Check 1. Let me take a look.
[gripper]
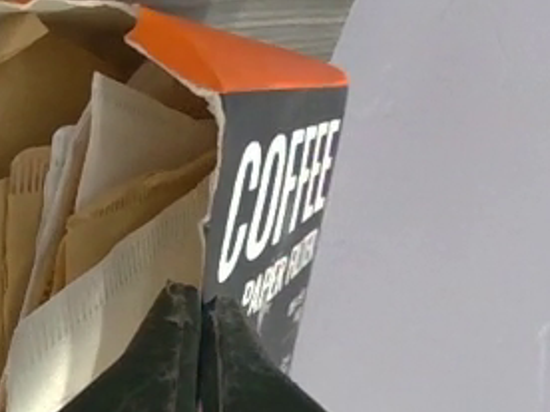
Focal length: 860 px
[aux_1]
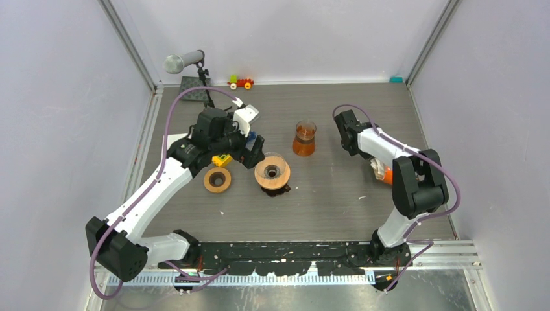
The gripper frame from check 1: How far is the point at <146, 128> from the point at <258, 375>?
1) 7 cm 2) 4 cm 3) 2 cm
1
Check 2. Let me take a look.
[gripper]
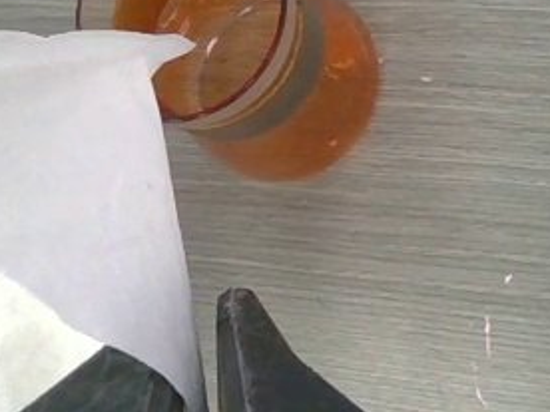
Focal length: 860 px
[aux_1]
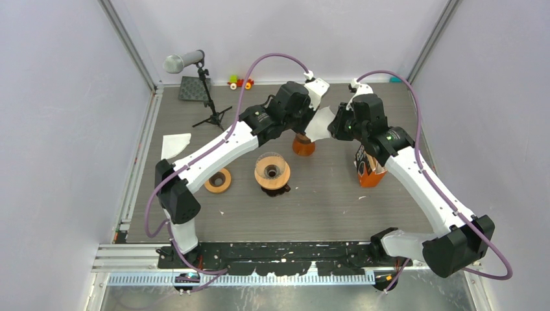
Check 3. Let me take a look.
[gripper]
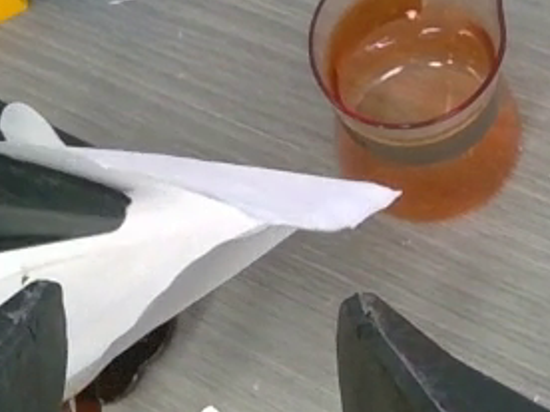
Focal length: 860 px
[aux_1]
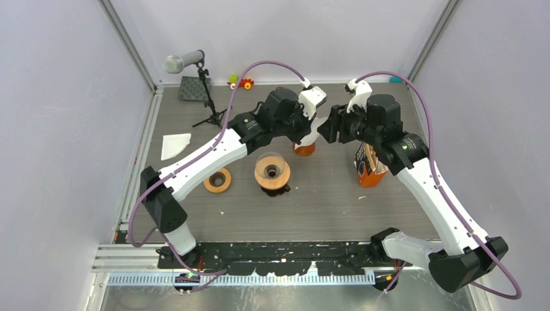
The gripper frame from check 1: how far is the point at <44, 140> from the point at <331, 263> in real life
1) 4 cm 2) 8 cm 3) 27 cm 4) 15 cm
3
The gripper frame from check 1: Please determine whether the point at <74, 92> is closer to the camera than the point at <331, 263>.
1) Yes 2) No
1
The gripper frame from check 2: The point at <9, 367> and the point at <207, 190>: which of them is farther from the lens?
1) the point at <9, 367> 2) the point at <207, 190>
2
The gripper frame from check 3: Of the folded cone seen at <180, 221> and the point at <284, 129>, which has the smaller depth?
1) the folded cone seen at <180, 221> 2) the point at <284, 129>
1
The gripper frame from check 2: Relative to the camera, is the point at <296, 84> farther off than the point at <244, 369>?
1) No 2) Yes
2
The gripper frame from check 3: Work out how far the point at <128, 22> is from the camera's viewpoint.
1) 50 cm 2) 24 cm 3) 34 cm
1
